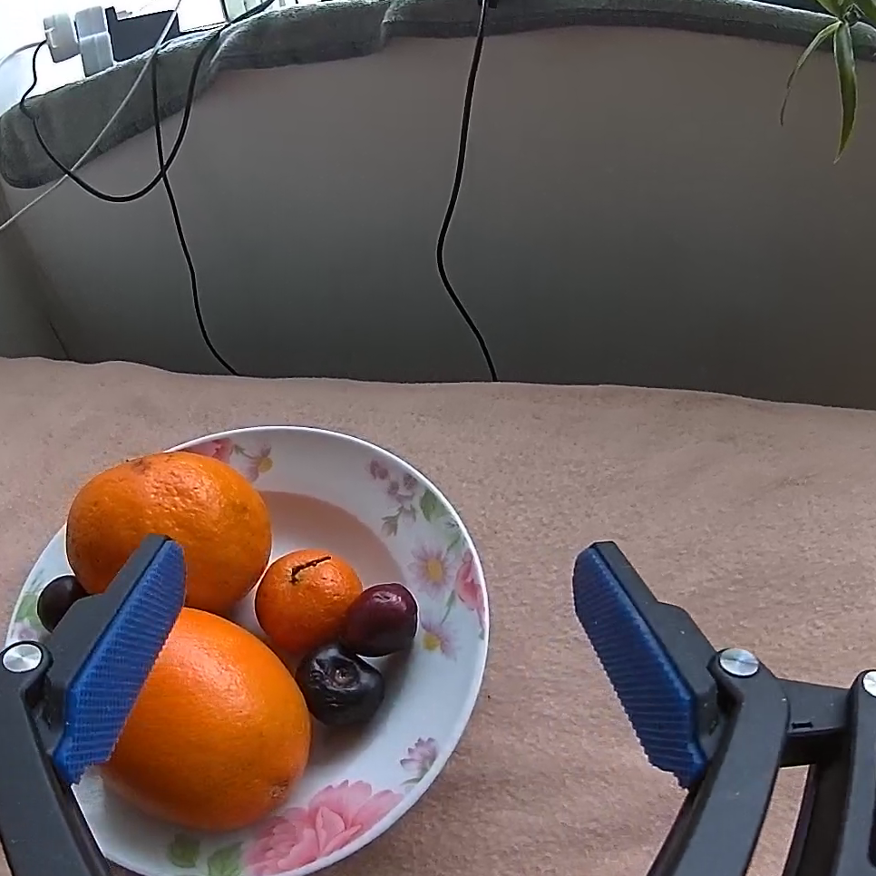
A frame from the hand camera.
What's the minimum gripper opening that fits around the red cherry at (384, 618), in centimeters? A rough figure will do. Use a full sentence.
To grasp the red cherry at (384, 618), the gripper must open about 2 cm.
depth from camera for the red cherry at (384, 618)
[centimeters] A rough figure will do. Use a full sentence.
In this image, the depth of the red cherry at (384, 618) is roughly 15 cm.
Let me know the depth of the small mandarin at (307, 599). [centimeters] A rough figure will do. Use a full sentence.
The distance between the lens and the small mandarin at (307, 599) is 17 cm.
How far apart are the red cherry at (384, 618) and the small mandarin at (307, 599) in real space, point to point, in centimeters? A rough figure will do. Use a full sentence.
The actual distance between the red cherry at (384, 618) and the small mandarin at (307, 599) is close to 3 cm.
